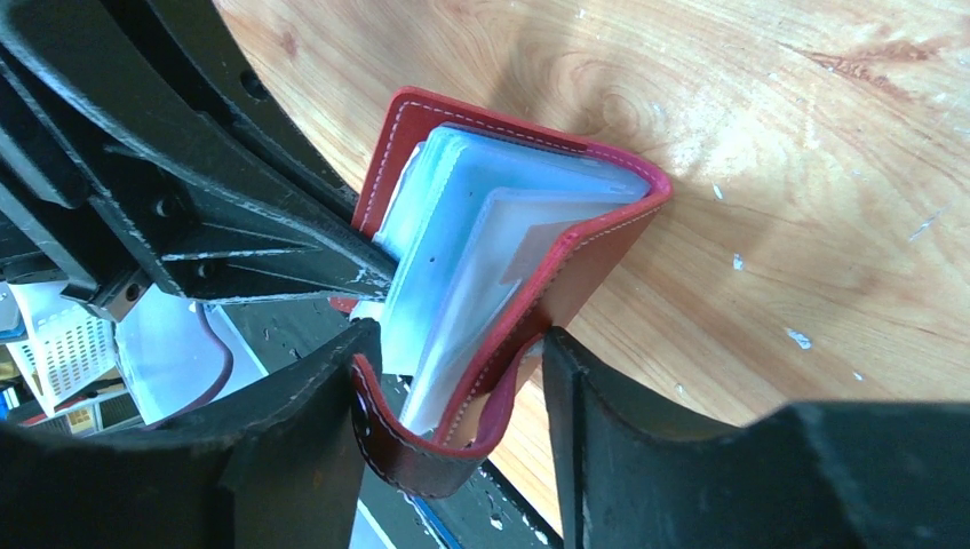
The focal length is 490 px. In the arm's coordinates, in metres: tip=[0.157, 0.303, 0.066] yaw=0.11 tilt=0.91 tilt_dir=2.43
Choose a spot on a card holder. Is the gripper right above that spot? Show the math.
Card holder: pixel (426, 466)
Going straight down, the gripper lands at: (460, 331)
Error right in the image ≈ 0.027 m (measured parallel to the ground, though from here the point appears left of the landing spot)
Error up in the image ≈ -0.012 m
Image right, in the arm's axes = (cos(yaw), sin(yaw)) = (cos(0.11), sin(0.11)) = (0.994, 0.110)
Image up, in the arm's axes = (-sin(yaw), cos(yaw)) = (-0.110, 0.994)
Move = error right * image right + error up * image up = 0.027 * (0.994, 0.110) + (-0.012) * (-0.110, 0.994) = (0.028, -0.009) m
New position = tip + move = (0.157, 0.303) + (0.028, -0.009) = (0.185, 0.294) m
Length of the move = sqrt(0.028^2 + (-0.009)^2) = 0.029 m
Lined up (within 0.02 m)? 0.029 >= 0.02, so no
